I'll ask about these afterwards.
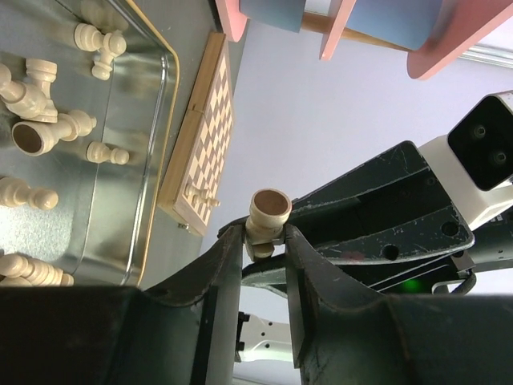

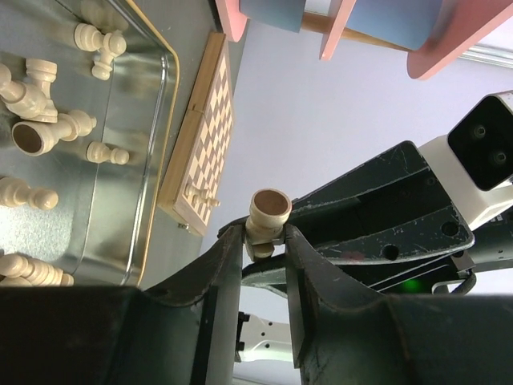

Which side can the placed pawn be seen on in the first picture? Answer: left
